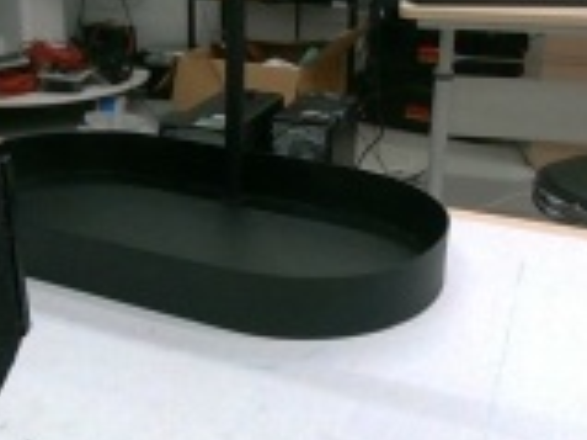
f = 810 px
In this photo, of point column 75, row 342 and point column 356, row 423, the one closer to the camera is point column 356, row 423.
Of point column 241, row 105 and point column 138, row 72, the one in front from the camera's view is point column 241, row 105.
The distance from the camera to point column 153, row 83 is 3244 mm.
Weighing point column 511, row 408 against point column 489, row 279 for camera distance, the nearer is point column 511, row 408.
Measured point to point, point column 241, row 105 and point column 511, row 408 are 247 mm apart.
